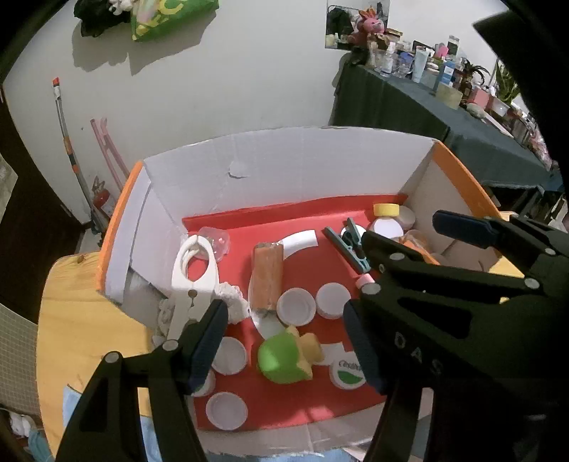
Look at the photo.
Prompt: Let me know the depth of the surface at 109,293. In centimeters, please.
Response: 8.8

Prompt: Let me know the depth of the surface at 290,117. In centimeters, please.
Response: 92.1

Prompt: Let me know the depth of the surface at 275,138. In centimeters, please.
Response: 15.5

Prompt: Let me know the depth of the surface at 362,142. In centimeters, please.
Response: 16.6

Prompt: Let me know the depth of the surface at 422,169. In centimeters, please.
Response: 19.2

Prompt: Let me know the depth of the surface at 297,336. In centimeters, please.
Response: 15.4

